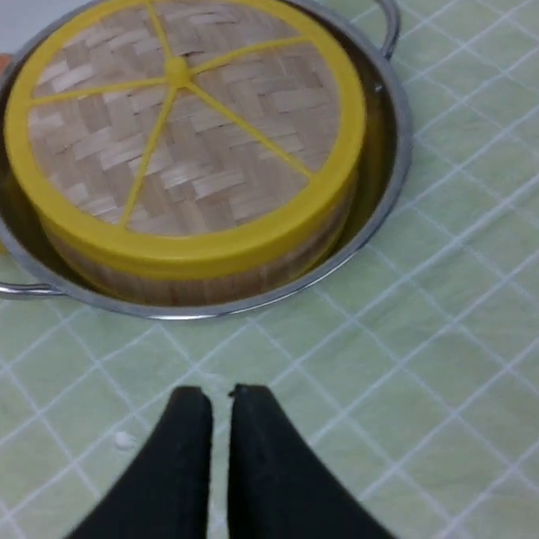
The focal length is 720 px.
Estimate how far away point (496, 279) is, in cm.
44.2
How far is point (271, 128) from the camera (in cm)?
39.8
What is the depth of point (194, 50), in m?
0.427
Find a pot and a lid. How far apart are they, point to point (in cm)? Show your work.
Pot: at (386, 156), depth ≈ 42.7 cm
Lid: at (185, 127), depth ≈ 39.9 cm
Offset in the image plane ≈ 11.9 cm
Depth offset = 42.7 - 39.9 = 2.8 cm
Total distance = √(offset in the image plane² + depth offset²) = √(11.9² + 2.8²) = 12.2 cm
